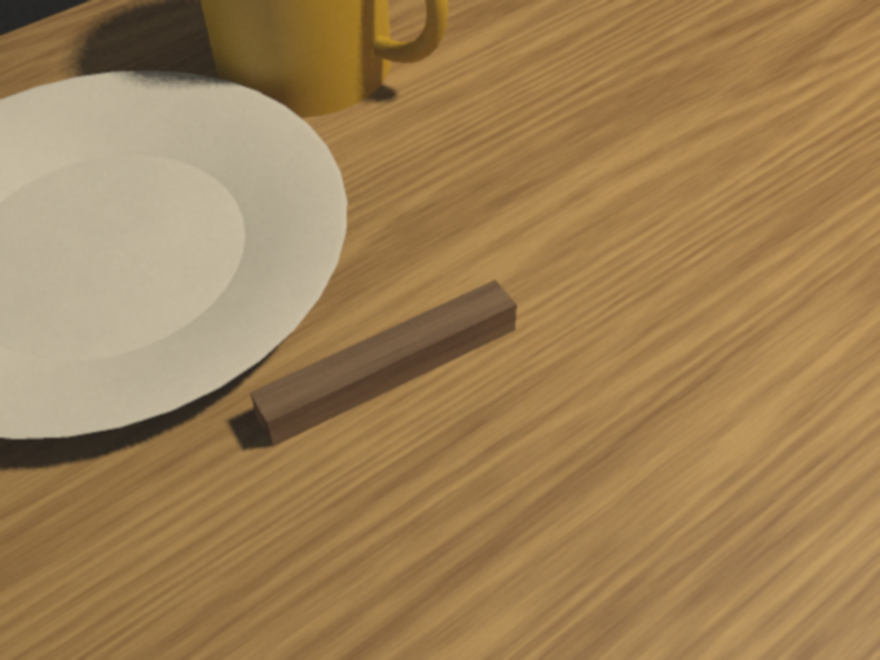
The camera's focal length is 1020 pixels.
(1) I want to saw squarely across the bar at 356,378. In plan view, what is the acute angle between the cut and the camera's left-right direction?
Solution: 61°.
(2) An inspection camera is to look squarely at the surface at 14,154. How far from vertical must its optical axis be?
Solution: 19°.
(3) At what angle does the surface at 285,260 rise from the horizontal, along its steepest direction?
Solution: 17°.
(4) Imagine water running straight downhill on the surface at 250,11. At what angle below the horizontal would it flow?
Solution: 90°.
